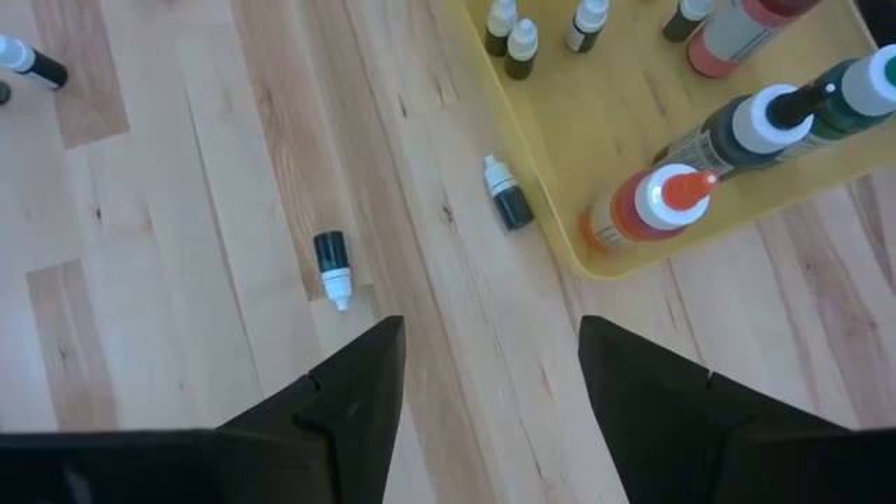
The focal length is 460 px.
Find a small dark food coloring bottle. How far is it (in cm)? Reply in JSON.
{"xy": [508, 196], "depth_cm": 27.7}
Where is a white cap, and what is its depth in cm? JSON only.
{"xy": [870, 79], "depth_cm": 19.7}
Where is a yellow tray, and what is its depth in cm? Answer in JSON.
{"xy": [608, 102], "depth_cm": 29.6}
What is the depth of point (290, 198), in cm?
29.7
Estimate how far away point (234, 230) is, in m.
0.296
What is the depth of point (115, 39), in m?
0.309
